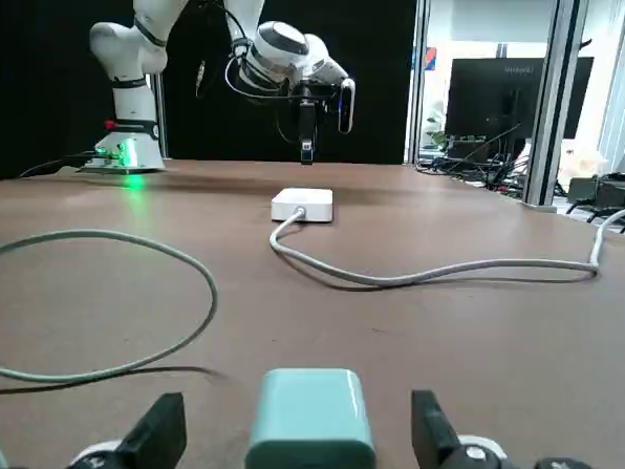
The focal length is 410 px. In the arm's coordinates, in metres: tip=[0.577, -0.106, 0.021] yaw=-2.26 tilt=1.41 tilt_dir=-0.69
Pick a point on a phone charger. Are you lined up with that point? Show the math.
Phone charger: pixel (304, 420)
Spot straight below the gripper: (301, 395)
Offset right in the image ≈ 0.002 m
Offset up in the image ≈ -0.018 m
Image right, in the arm's axes = (cos(yaw), sin(yaw)) = (cos(-2.26), sin(-2.26)) = (-0.636, -0.772)
Image up, in the arm's axes = (-sin(yaw), cos(yaw)) = (0.772, -0.636)
Move = offset right * image right + offset up * image up = 0.002 * (-0.636, -0.772) + (-0.018) * (0.772, -0.636) = (-0.015, 0.010) m
Goal = tip + move = (0.577, -0.106) + (-0.015, 0.010) = (0.562, -0.096) m
Distance to move = sqrt((-0.015)^2 + 0.010^2) = 0.018 m
Lined up (within 0.02 m)? 0.018 < 0.02, so yes
